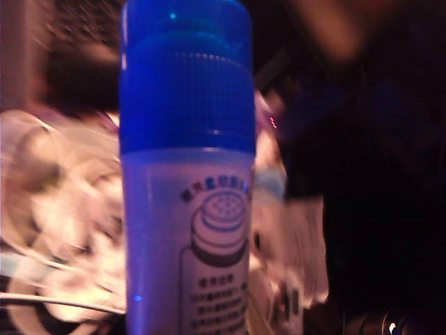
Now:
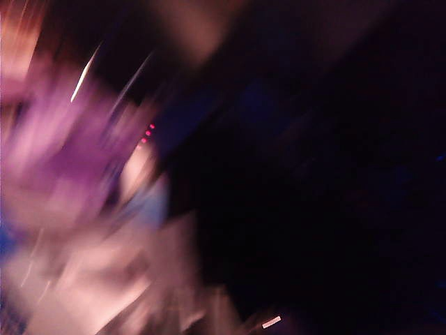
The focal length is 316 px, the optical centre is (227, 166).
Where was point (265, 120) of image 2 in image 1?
[408, 117]
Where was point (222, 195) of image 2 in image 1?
[347, 190]
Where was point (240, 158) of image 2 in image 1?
[370, 154]
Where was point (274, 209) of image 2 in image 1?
[402, 216]
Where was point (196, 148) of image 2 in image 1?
[326, 136]
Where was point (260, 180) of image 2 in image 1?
[391, 182]
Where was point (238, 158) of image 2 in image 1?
[369, 154]
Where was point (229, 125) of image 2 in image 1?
[365, 117]
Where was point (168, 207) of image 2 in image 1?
[292, 190]
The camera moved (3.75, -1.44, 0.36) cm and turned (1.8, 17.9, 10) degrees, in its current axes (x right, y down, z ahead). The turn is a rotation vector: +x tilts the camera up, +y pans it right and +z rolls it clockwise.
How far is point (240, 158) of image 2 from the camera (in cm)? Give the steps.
Same point in image 1: (370, 154)
Lens distortion: small
Without the rotation = (370, 154) rotated by (-1.8, -17.9, -10) degrees = (260, 150)
Disparity in x = 260 − 240 = 20 px
Pixels from centre = 260 − 227 = 33 px
Depth = (focal length × move right − pixels from centre × move ahead) / disparity = (316 × 3.75 − 33 × 0.36) / 20 = (1185 − 11.88) / 20 = 1173.12 / 20 = 58.7 cm
